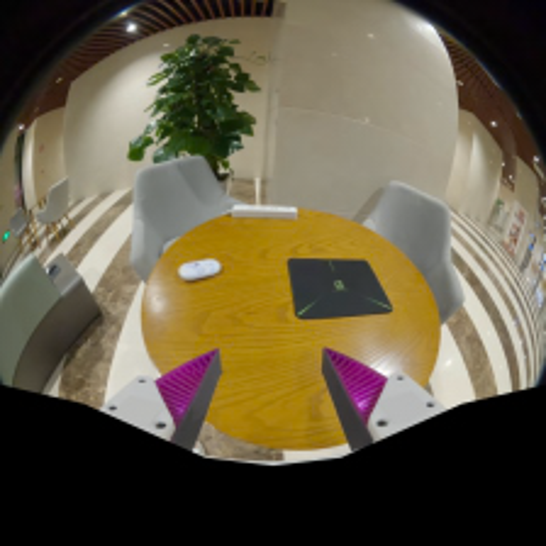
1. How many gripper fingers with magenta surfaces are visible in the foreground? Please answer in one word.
Two
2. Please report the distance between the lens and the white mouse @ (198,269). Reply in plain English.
The scene depth at the white mouse @ (198,269) is 49.4 centimetres.
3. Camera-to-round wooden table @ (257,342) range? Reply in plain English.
The round wooden table @ (257,342) sits 38.6 centimetres from the camera.
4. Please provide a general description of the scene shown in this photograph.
A wide-angle view shows a round wooden table in an indoor seating area with a striped floor, with a white rounded object, a dark flat rectangular item and a white bar-shaped object on top of it. Light grey chairs stand around the table, and a large leafy plant is set against a pale wall. Two gripper fingers with magenta inner surfaces extend into the foreground.
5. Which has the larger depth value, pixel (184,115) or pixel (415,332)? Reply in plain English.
Given pixel (184,115) and pixel (415,332), the farther one from the lens is pixel (184,115).
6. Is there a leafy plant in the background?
Yes, a leafy plant stands in the background.
